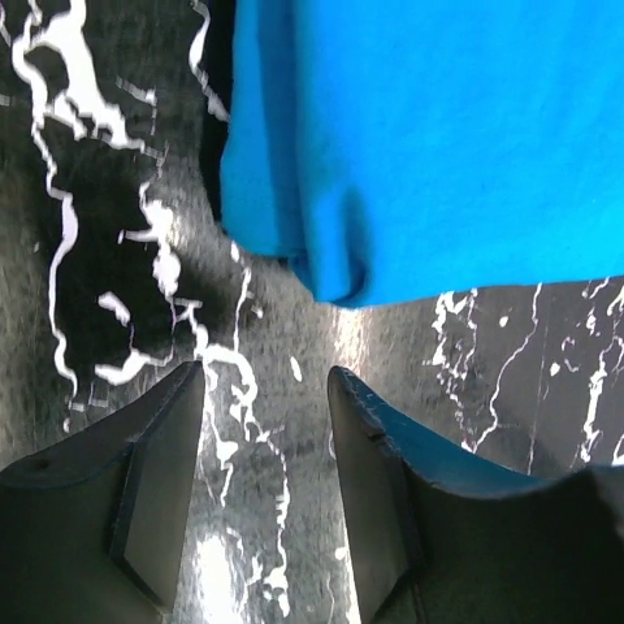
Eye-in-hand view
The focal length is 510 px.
If the gripper were to line up with the blue t-shirt at pixel x=466, y=130, would it shift left or right? right
By how much should the gripper move forward to bring its tips level with the blue t-shirt at pixel x=466, y=130? I need it in cm. Round it. 5
